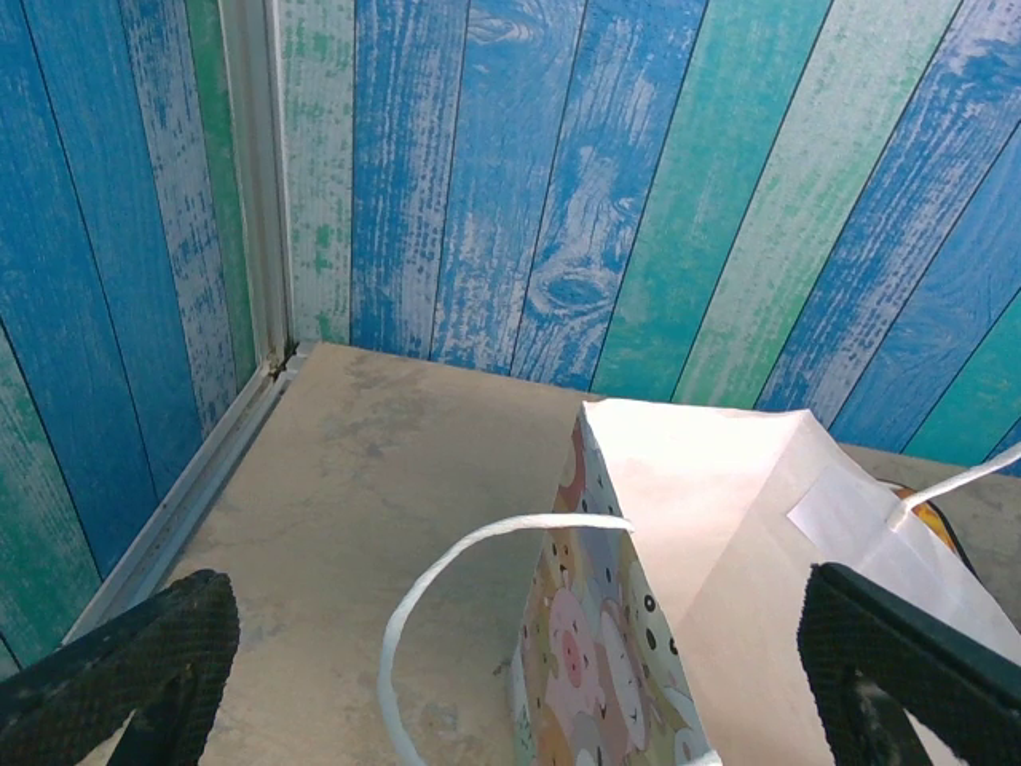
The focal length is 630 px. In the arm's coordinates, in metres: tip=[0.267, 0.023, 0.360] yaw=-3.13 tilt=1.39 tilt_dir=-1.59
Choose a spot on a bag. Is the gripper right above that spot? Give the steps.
Bag: pixel (750, 543)
Going straight down, the gripper lands: below the image
Error right in the image ≈ 0.154 m
Error up in the image ≈ 0.158 m
Image right, in the arm's axes = (cos(yaw), sin(yaw)) = (cos(-3.13), sin(-3.13)) = (-1.000, -0.012)
Image up, in the arm's axes = (-sin(yaw), cos(yaw)) = (0.012, -1.000)
Move = error right * image right + error up * image up = 0.154 * (-1.000, -0.012) + 0.158 * (0.012, -1.000) = (-0.152, -0.160) m
Target = tip + move = (0.267, 0.023) + (-0.152, -0.160) = (0.115, -0.137) m
Length of the move = sqrt((-0.152)^2 + (-0.160)^2) = 0.221 m
Lined up (within 0.02 m)? 0.221 >= 0.02, so no
